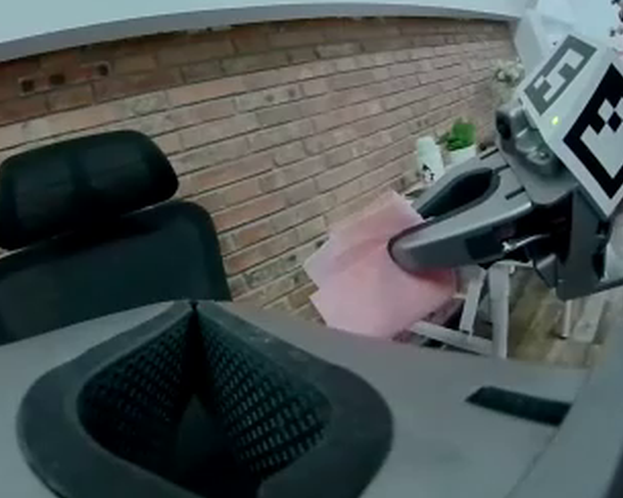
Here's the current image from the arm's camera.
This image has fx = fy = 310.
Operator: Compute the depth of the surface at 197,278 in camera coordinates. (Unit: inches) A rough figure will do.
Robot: The range from the camera to the surface at 197,278 is 30 inches.
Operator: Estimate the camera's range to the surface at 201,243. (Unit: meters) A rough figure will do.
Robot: The surface at 201,243 has a depth from the camera of 0.76 meters.
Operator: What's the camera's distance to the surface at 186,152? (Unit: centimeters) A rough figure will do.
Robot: The camera is separated from the surface at 186,152 by 81 centimeters.
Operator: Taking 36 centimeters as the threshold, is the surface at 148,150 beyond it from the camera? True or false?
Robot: true
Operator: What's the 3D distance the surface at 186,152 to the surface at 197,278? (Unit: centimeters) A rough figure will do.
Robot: The surface at 197,278 lies at a distance from the surface at 186,152 of about 37 centimeters.
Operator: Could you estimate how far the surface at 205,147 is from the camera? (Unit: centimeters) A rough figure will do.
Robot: The range from the camera to the surface at 205,147 is 85 centimeters.
